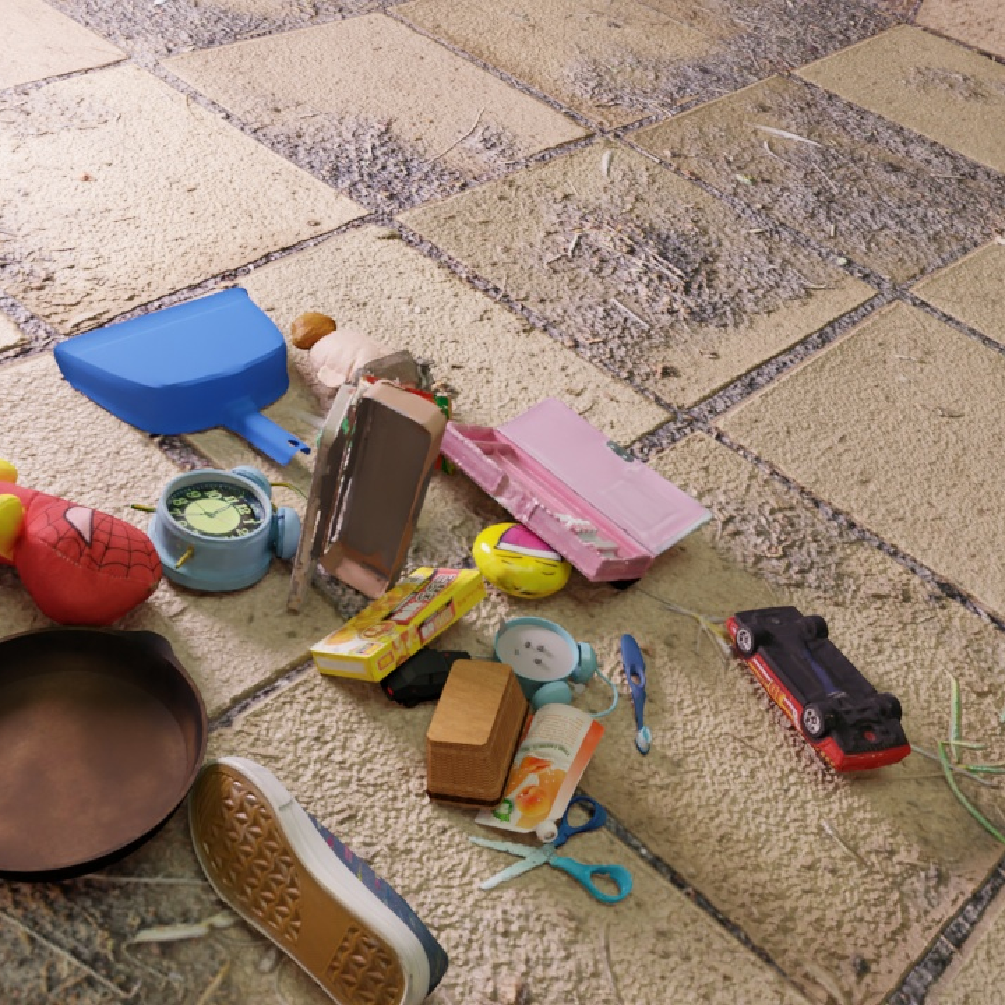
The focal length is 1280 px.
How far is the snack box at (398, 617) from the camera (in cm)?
110.3
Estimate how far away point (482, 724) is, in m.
0.99
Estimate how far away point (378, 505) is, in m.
1.05
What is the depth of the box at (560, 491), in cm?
125.8
